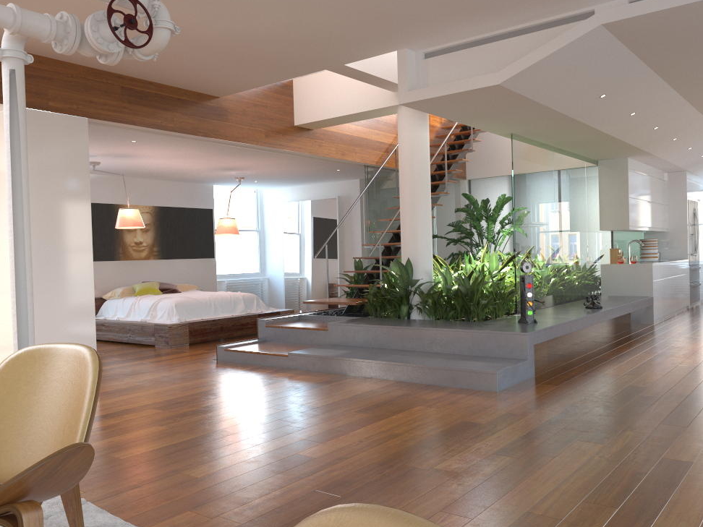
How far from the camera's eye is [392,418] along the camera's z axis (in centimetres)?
406

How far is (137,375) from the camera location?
5856 mm

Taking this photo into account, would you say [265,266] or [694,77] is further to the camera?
[265,266]

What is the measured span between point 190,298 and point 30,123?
3.69m

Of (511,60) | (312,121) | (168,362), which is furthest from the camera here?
(312,121)

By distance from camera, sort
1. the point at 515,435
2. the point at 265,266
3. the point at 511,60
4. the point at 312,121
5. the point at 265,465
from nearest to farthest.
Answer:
the point at 265,465
the point at 515,435
the point at 511,60
the point at 312,121
the point at 265,266

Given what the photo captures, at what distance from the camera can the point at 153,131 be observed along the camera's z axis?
616cm

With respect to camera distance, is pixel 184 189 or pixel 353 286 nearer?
pixel 353 286

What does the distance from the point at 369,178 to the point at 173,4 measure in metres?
4.90

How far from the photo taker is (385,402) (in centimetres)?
450

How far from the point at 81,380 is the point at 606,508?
2.07 m

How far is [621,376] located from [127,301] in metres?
6.29

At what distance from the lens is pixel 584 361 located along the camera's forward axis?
593 cm

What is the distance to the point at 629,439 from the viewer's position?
11.3 feet

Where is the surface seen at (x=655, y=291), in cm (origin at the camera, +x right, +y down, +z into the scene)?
(413, 38, 874)

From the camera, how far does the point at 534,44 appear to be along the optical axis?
471 centimetres

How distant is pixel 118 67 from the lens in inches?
215

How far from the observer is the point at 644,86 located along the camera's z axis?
5.80m

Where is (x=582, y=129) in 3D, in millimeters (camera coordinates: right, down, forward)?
(2387, -1382, 6658)

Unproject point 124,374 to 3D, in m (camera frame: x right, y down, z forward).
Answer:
(-2.11, 1.03, 5.95)

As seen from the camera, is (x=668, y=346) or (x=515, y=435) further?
(x=668, y=346)

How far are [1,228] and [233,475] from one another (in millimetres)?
3334

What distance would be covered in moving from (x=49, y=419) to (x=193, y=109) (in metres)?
4.57
